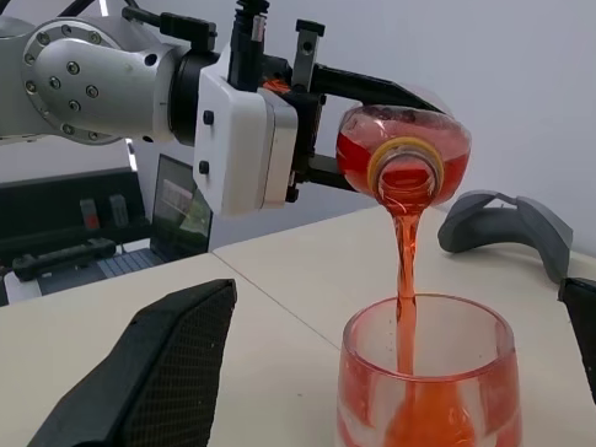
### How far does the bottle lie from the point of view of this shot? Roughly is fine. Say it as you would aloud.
Twenty-one centimetres.

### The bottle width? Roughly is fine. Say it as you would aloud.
Six centimetres.

